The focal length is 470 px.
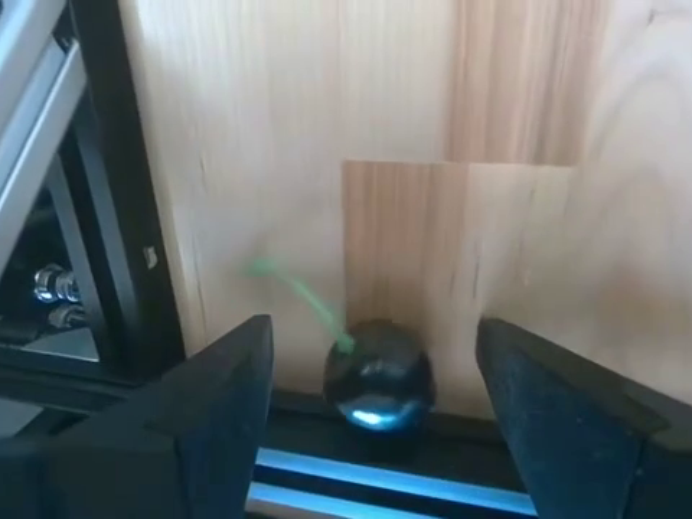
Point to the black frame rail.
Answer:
[100, 216]

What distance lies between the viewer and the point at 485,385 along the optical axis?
0.105 meters

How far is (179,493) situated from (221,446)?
0.013m

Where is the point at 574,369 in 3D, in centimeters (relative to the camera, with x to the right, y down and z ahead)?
(3.6, 1.8, 7.4)

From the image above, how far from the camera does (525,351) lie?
3.28 inches

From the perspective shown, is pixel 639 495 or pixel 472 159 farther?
pixel 472 159

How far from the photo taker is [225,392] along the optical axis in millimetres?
68

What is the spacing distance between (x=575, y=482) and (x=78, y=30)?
0.113 m

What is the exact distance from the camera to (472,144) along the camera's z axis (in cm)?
8.7

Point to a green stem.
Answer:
(310, 300)

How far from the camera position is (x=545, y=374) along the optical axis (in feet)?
0.252

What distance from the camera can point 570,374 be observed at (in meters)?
0.073

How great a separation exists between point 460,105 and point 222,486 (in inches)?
2.93

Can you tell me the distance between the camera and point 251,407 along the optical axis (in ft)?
0.264

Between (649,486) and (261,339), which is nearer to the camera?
(649,486)

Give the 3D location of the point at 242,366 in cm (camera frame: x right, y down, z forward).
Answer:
(-1.7, 1.8, 7.6)

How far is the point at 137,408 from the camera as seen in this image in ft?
0.203
